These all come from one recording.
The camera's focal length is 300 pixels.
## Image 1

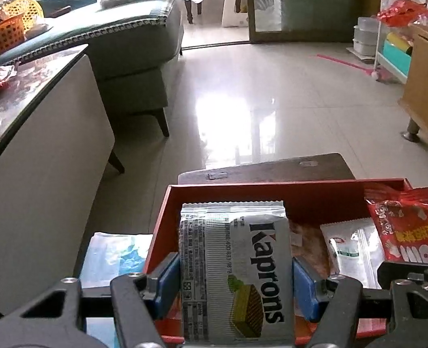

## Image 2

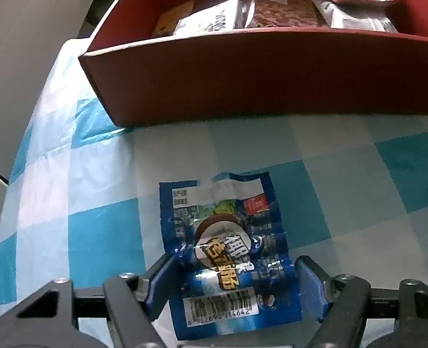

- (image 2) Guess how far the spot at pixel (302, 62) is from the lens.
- 6.5 inches
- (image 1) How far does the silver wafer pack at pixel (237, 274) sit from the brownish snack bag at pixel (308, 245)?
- 7.6 inches
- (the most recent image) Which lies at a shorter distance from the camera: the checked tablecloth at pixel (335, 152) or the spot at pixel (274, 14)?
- The checked tablecloth at pixel (335, 152)
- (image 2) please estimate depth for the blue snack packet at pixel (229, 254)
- 5.5 inches
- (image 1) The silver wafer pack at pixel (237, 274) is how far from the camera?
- 5.1 inches
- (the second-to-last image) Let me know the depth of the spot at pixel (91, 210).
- 30.2 inches
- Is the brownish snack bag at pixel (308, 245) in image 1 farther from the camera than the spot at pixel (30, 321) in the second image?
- Yes
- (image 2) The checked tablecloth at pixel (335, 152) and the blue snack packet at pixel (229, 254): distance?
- 3.9 inches
